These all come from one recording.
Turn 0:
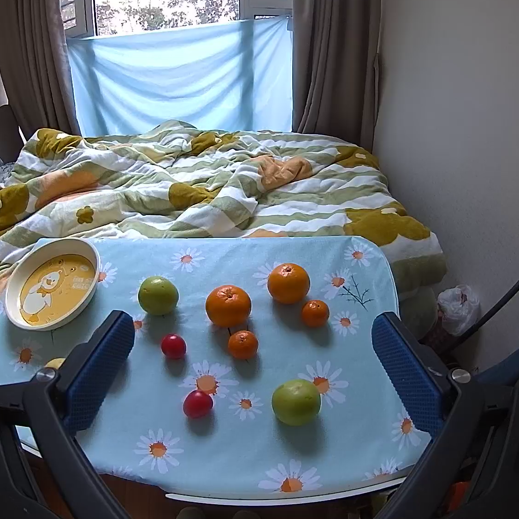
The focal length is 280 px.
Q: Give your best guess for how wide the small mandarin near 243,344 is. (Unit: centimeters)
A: 4 centimetres
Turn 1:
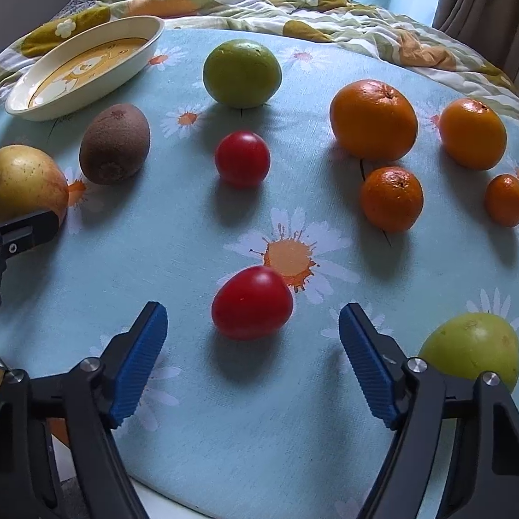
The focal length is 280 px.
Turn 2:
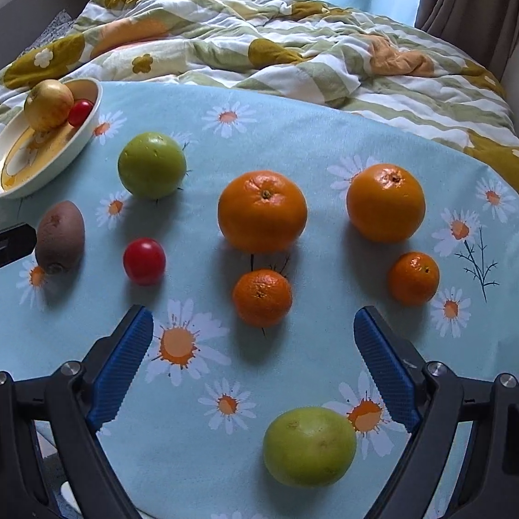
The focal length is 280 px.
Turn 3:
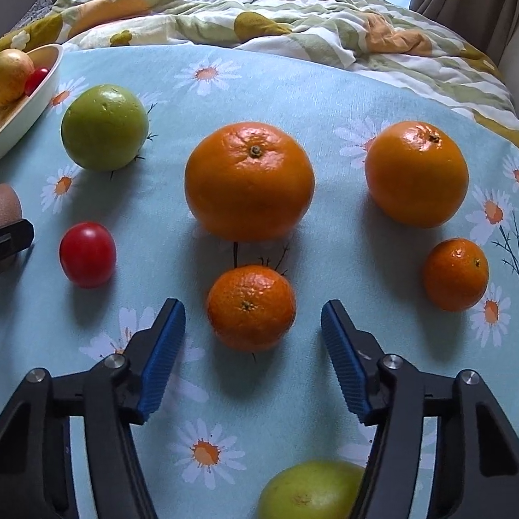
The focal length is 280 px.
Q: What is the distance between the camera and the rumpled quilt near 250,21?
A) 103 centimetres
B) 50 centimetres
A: B) 50 centimetres
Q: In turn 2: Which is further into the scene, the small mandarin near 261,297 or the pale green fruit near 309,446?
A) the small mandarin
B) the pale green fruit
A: A) the small mandarin
